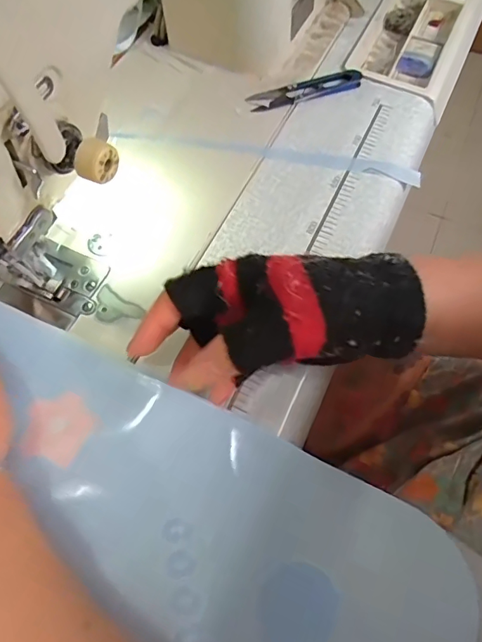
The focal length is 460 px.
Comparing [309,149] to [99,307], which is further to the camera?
[309,149]

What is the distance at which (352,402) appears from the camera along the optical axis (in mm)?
484

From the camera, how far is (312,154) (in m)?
0.377

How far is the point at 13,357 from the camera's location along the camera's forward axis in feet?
0.956

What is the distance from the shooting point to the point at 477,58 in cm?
139.9

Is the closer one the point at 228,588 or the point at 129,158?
the point at 228,588

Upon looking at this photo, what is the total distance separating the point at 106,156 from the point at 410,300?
0.545 ft

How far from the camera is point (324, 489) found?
0.921 feet

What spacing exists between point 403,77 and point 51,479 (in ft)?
1.440

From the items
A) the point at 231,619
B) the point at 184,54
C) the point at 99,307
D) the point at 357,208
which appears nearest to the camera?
the point at 231,619

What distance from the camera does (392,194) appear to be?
14.56 inches

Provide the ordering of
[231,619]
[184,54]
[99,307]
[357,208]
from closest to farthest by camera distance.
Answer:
[231,619] < [99,307] < [357,208] < [184,54]

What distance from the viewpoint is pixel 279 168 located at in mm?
370

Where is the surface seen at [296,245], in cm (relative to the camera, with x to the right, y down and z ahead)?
(4.3, -5.8, 34.5)

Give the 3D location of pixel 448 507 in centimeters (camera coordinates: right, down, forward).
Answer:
(16.5, 14.8, 36.1)

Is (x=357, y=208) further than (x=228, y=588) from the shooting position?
Yes

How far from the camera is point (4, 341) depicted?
29.3 centimetres

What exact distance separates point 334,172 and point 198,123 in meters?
0.126

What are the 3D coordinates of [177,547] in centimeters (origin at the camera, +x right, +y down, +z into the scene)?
(-3.4, 12.2, 25.2)

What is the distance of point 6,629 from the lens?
8.31 inches

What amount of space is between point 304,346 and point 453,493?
0.755 ft

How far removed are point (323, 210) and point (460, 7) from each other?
30.7cm

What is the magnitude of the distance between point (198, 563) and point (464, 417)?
10.95 inches
